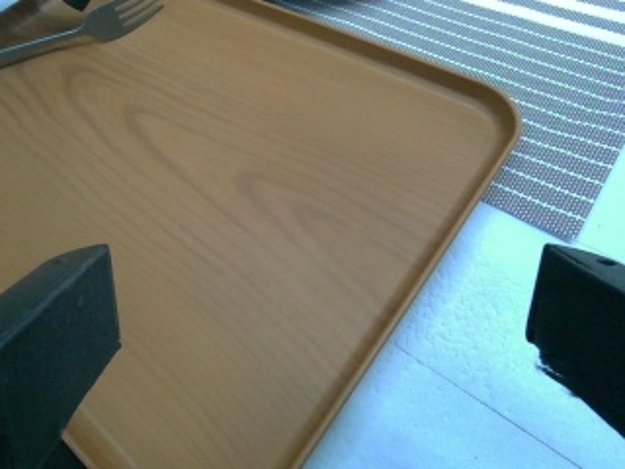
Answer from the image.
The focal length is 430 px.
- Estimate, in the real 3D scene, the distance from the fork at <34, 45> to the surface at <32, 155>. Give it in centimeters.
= 10.9
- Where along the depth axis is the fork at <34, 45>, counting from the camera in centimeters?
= 30.0
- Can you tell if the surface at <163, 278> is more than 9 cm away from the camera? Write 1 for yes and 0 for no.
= 1
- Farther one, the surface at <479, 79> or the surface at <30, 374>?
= surface at <479, 79>
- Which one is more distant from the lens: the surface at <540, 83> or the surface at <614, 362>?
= surface at <540, 83>
